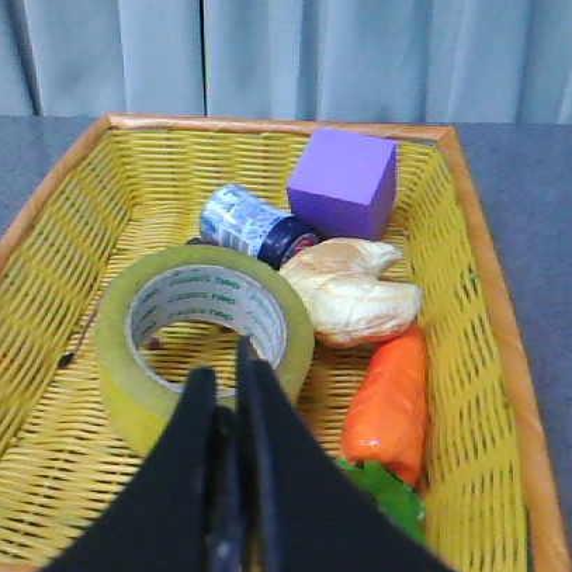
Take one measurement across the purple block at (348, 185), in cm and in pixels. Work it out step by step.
Physical span ≈ 7.8 cm
Edge pixels: (293, 175), (395, 194)
Span in the image = √((395 - 293)² + (194 - 175)²) = 104 px
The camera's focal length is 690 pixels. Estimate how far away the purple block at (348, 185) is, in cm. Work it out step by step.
Distance from the camera = focal length × physical span / span in the image = 690 × 7.8 / 104 = 51.8 cm
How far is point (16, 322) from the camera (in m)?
0.411
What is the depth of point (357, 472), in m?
0.296
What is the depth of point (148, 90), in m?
0.755
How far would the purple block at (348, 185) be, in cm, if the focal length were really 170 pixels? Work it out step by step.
Distance from the camera = focal length × physical span / span in the image = 170 × 7.8 / 104 = 12.8 cm
